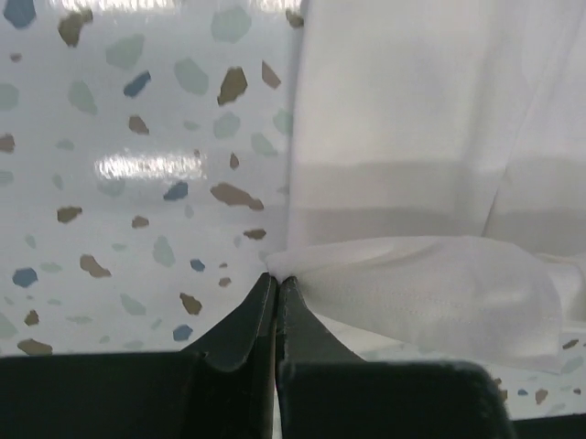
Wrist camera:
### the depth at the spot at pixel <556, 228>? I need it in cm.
23.5 cm

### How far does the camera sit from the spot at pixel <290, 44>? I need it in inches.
6.8 in

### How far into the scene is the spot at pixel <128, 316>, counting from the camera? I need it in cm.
23.3 cm

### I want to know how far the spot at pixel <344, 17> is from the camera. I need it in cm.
16.9 cm

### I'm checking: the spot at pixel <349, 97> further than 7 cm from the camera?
Yes

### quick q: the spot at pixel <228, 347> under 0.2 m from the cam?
Yes

